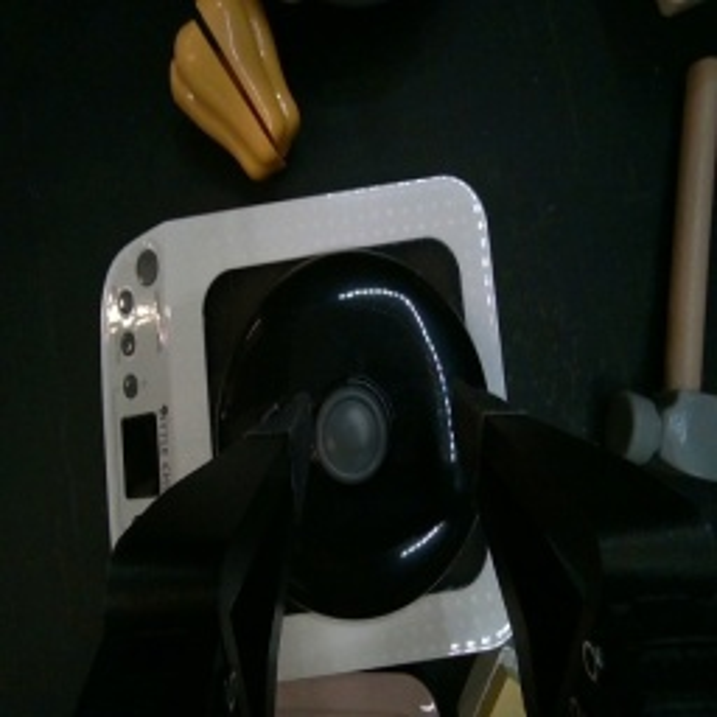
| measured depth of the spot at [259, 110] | 20 centimeters. |
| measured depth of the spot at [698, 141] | 21 centimeters. |
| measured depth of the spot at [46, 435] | 21 centimeters. |
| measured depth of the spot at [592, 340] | 21 centimeters. |
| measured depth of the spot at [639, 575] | 7 centimeters. |
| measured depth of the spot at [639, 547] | 7 centimeters. |
